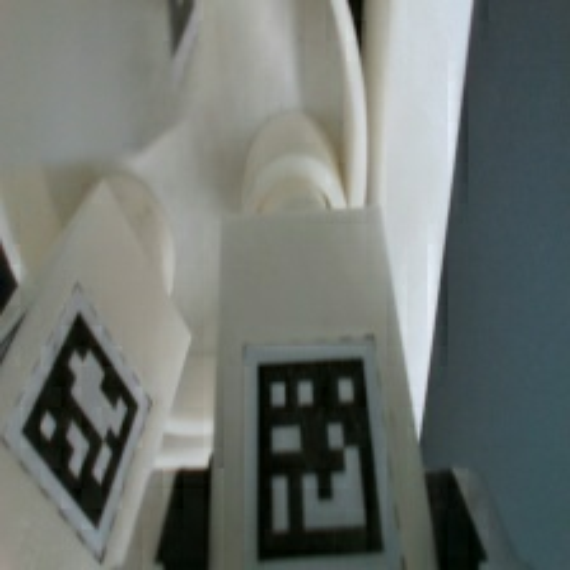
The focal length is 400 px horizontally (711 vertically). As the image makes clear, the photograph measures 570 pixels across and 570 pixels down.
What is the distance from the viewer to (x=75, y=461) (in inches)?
3.42

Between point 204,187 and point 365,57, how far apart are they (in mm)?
56

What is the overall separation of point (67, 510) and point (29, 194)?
0.059 meters

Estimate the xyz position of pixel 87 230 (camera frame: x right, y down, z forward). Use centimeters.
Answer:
(-4.9, -0.7, 9.9)

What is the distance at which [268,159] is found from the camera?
4.08 inches

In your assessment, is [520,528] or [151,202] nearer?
[151,202]

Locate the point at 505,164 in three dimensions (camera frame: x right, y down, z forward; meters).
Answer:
(0.077, -0.024, 0.145)

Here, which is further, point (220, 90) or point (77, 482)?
point (220, 90)

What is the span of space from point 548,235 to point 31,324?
0.169 m

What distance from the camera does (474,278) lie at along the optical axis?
15.9 centimetres

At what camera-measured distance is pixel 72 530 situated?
8.4 centimetres

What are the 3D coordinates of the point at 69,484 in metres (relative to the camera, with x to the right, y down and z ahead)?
(-0.046, 0.024, 0.085)

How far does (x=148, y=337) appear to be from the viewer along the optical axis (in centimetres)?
11.1

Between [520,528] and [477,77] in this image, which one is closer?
[477,77]

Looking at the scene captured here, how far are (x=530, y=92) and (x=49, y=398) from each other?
151 millimetres

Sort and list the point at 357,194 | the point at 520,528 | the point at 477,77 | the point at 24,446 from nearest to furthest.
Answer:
1. the point at 24,446
2. the point at 357,194
3. the point at 477,77
4. the point at 520,528

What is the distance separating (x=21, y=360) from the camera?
81 millimetres

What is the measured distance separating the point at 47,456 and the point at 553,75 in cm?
16.0

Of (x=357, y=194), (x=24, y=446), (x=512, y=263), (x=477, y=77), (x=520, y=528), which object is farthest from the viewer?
(x=520, y=528)

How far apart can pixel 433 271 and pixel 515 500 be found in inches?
4.90

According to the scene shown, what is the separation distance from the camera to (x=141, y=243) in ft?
0.406

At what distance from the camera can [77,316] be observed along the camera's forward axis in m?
0.093

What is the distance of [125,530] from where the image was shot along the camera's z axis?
3.73 inches
